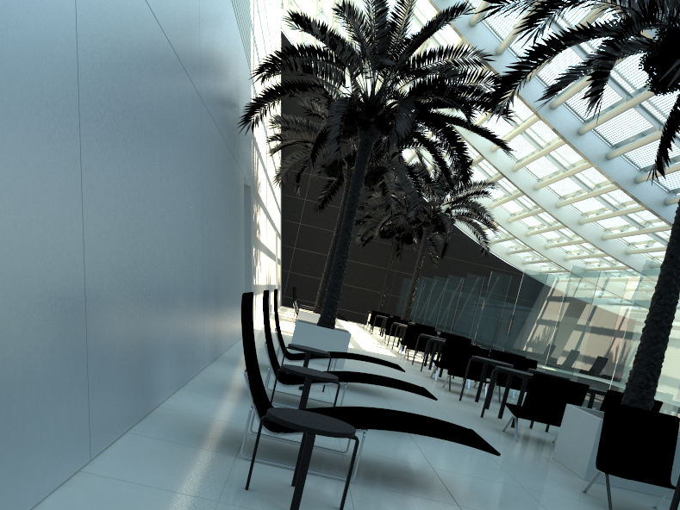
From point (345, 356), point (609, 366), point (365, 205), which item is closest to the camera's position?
point (345, 356)

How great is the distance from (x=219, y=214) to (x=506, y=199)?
20.2 m

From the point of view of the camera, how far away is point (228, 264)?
40.7 feet

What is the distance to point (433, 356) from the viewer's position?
1772 cm

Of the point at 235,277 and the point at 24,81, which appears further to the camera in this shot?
the point at 235,277

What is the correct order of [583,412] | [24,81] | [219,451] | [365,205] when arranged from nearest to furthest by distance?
[24,81], [219,451], [583,412], [365,205]

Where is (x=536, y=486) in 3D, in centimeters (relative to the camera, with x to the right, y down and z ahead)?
(178, 208, 663)

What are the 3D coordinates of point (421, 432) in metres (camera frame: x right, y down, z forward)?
(0.58, 1.26, 5.29)

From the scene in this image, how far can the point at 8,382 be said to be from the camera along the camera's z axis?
3117 millimetres

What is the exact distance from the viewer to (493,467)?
7.07 m

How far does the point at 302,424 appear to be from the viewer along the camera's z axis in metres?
4.27

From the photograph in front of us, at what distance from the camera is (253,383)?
539 centimetres

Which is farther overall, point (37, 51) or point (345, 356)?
point (345, 356)

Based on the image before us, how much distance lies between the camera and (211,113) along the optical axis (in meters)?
10.4

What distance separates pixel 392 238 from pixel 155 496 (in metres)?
31.8

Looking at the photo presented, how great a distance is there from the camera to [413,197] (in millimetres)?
19102

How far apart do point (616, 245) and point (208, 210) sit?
774 inches

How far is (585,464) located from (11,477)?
6.10 metres

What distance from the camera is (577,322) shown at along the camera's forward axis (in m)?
13.3

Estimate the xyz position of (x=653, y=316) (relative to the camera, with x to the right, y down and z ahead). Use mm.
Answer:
(3329, 669, 8158)

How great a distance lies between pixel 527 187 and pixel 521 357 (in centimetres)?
1211

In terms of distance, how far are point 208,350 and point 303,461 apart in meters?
5.77

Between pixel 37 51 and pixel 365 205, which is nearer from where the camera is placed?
pixel 37 51
